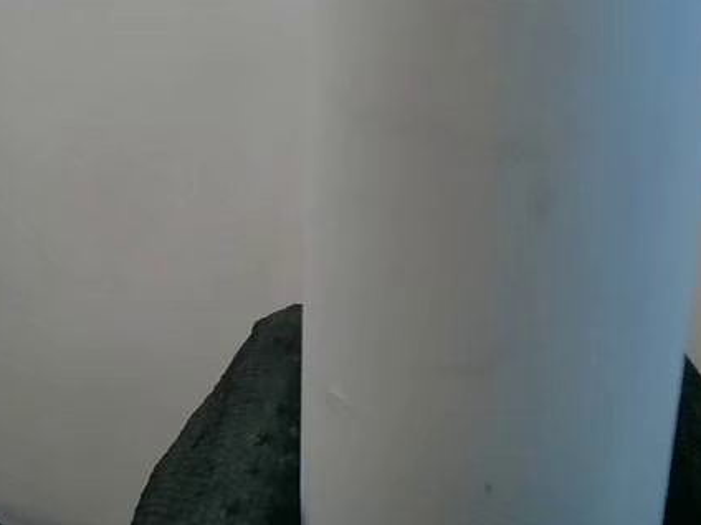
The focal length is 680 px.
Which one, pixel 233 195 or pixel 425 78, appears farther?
pixel 233 195

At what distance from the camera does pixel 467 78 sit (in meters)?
0.060

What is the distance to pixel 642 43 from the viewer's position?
6.0cm

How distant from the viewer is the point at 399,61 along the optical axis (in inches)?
2.46

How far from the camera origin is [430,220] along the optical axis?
2.36 inches

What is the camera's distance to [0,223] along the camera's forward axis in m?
0.447

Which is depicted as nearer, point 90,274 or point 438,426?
point 438,426

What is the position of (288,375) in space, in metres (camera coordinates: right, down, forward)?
(-0.006, 0.012, 0.072)

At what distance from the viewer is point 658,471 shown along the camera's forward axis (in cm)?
6.1

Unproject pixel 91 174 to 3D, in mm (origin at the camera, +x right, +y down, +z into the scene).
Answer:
(-161, -55, 426)

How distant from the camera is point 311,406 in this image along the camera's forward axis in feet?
0.207

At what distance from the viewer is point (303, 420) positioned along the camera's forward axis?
0.065m

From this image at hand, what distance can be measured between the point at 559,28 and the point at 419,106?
14 millimetres

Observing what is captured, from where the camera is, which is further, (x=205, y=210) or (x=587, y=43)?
(x=205, y=210)

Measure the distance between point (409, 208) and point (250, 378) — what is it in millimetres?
26

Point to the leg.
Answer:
(513,276)

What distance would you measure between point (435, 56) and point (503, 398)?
3.1 centimetres
